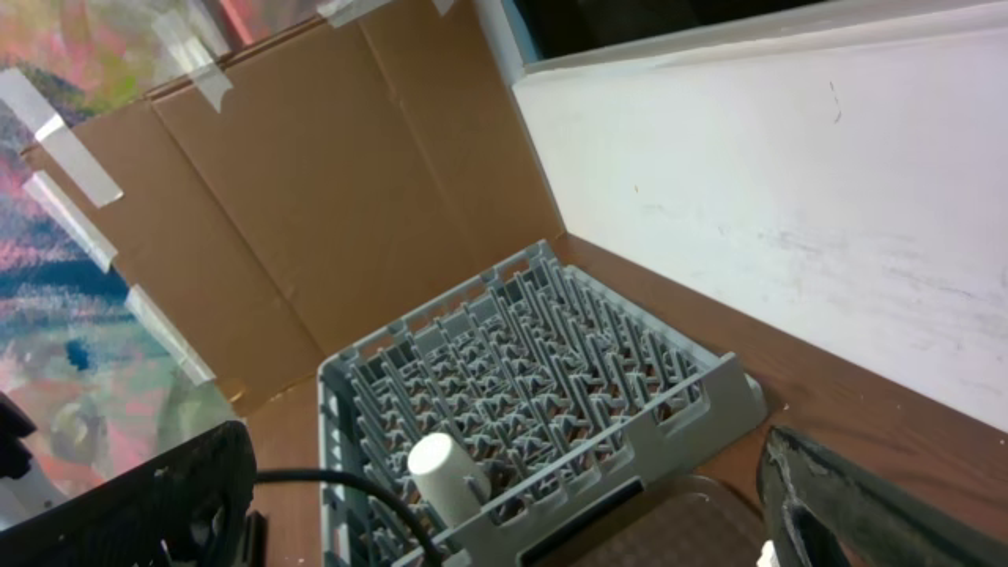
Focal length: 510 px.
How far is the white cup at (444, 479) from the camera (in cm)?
53.5
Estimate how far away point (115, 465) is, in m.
1.004
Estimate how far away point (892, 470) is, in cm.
46.1
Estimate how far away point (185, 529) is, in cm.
7.7
